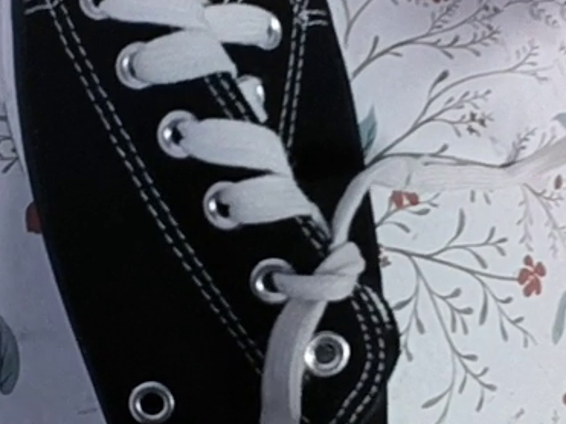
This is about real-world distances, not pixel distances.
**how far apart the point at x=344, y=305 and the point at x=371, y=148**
Just about 8.0 cm.

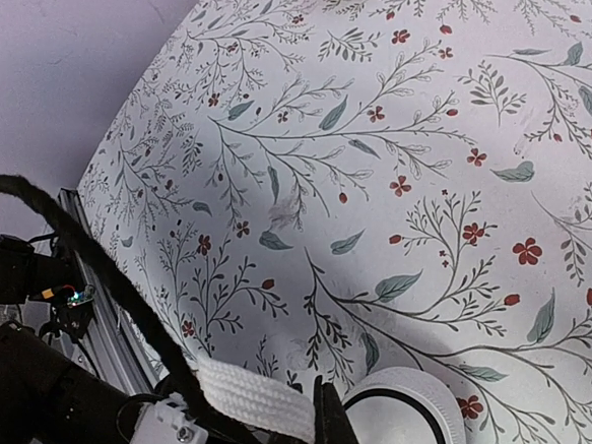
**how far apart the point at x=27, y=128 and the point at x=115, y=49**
Just about 20.8 cm.

